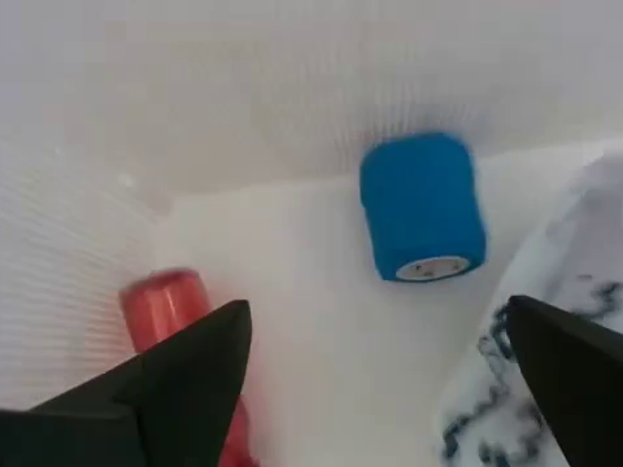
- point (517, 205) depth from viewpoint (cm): 18
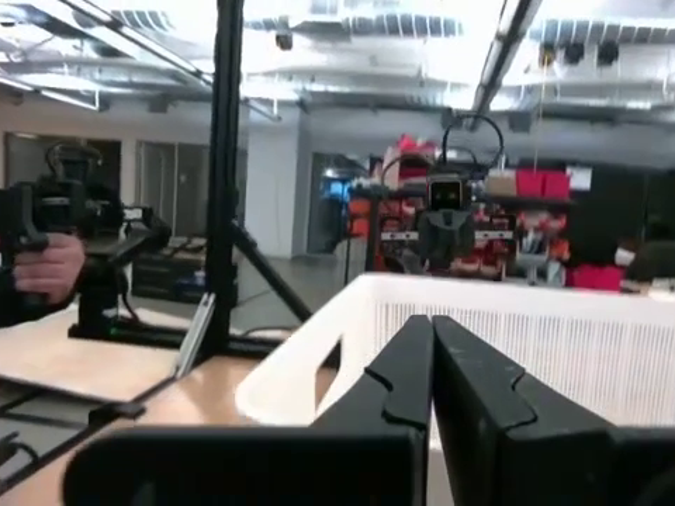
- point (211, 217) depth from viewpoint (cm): 77
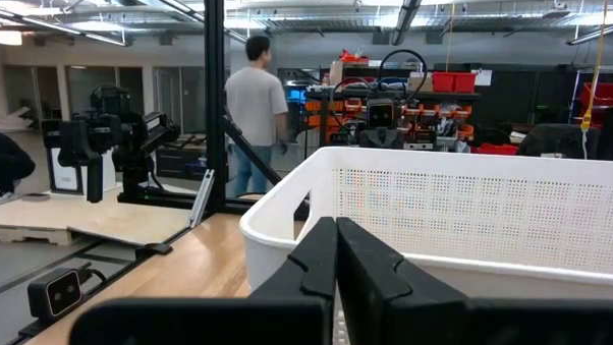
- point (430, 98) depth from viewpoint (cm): 203
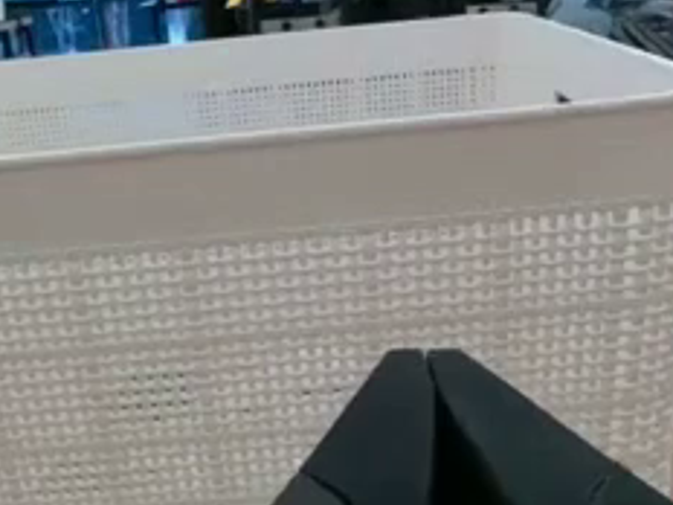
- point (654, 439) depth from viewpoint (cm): 25
